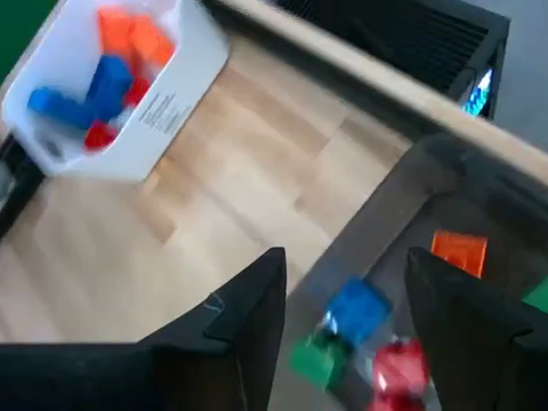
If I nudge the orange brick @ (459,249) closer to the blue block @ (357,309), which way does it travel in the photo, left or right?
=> Left
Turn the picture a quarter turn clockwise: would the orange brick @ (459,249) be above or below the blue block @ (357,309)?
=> Below
